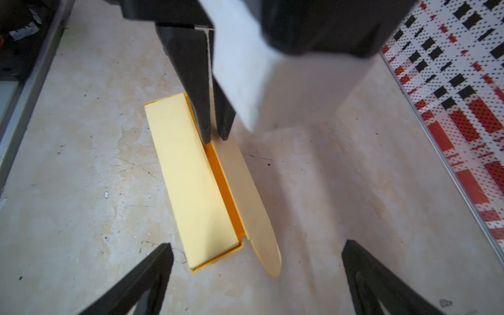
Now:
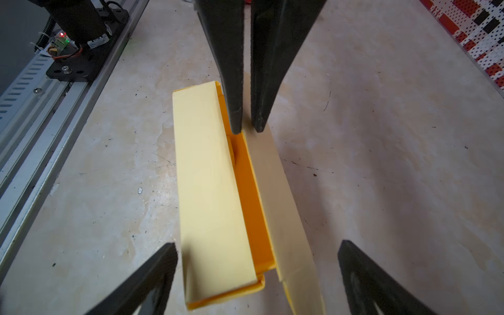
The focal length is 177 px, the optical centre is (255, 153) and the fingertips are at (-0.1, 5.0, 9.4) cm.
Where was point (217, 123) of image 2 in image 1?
[192, 133]
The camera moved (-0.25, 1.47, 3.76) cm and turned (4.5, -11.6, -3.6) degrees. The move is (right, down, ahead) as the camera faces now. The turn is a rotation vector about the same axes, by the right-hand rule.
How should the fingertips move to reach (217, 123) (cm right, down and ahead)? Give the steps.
In image 1: (192, 133)
Lens distortion: small
Without the rotation = (192, 133) rotated by (-4.5, 11.6, 3.6) degrees = (231, 145)
Shift in y = 145 - 123 = 22 px
Pixels from centre = 145 - 153 = -8 px
Depth = (focal length * move down - pixels from centre * move ahead) / shift = (177 * 1.47 - (-8) * 3.76) / 22 = (260.19 - (-30.08)) / 22 = 290.27 / 22 = 13.2 cm
Right of the camera = (x - centre x) * depth / focal length = (217 - 255) * 13.2 / 177 = -2.8 cm
Down from the camera = (y - centre y) * depth / focal length = (123 - 153) * 13.2 / 177 = -2.2 cm
From the fingertips = (right, down, depth) - fingertips = (-2.8, -2.2, 13.2) - (-0.1, 5.0, 9.4) = (-2.7, -7.2, 3.8) cm
Between the fingers? no
